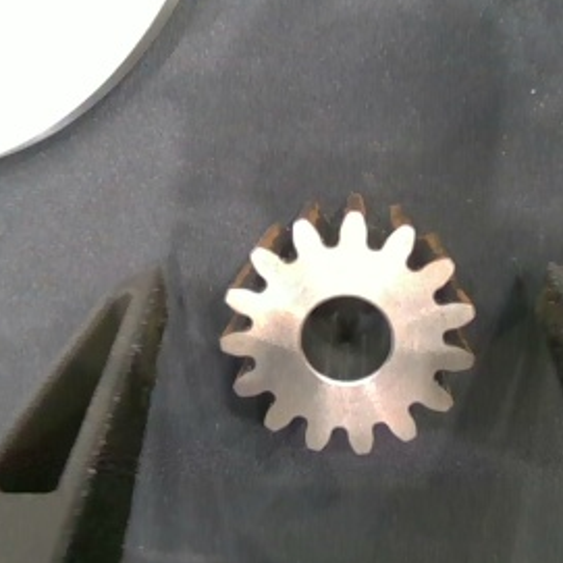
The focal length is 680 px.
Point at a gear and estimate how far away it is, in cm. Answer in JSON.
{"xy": [347, 339], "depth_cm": 13.3}
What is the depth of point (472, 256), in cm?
12.9
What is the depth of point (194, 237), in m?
0.134
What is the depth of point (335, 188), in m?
0.128
